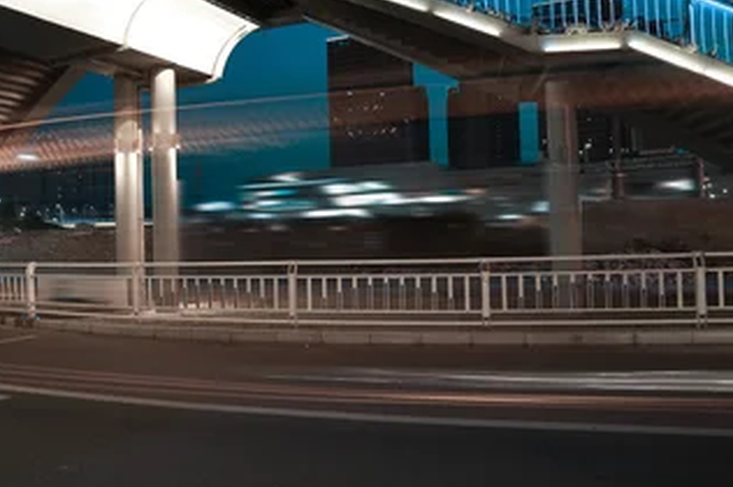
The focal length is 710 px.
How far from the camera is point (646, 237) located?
2373 centimetres

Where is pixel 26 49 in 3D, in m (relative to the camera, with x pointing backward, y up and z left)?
(-14.21, 4.13, 7.25)

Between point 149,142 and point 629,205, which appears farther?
point 629,205

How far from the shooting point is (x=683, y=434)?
19.6 ft

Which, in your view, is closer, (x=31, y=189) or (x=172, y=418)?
(x=172, y=418)

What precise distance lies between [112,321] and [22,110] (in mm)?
10634

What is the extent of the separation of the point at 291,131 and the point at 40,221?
2118 cm

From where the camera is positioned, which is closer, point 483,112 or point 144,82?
point 144,82

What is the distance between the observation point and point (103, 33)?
1364 cm

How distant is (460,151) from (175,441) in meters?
19.8

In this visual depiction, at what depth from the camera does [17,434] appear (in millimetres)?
5814

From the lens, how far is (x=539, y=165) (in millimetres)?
21945

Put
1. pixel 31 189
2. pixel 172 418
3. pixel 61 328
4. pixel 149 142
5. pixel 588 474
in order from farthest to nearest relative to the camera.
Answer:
1. pixel 31 189
2. pixel 149 142
3. pixel 61 328
4. pixel 172 418
5. pixel 588 474

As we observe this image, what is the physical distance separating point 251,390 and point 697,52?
10.7m

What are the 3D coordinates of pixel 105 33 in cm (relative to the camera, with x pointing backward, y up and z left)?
(-1371, 427, 530)

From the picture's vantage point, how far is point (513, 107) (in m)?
19.9

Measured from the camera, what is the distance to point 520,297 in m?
11.4

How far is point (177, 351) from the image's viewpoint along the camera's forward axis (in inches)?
410

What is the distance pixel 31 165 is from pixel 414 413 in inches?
827

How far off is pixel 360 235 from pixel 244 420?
52.6 feet

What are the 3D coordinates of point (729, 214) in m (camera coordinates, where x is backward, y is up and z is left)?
(-23.45, 0.94, -10.92)

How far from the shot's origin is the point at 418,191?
22031mm

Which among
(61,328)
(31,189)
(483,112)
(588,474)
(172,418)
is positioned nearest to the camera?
(588,474)
